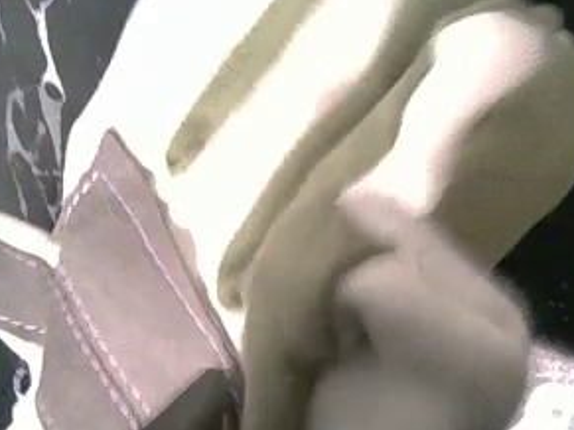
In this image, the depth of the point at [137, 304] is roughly 17.0 cm.
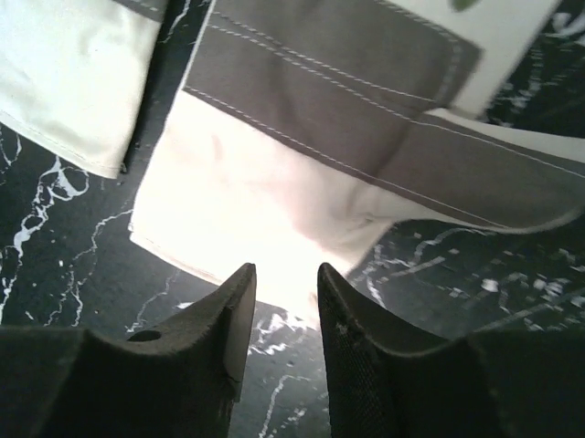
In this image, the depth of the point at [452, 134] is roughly 15.5 cm.
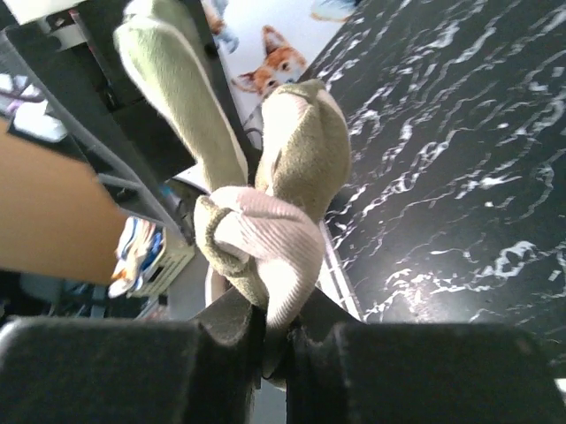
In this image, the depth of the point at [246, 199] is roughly 7.2 cm.
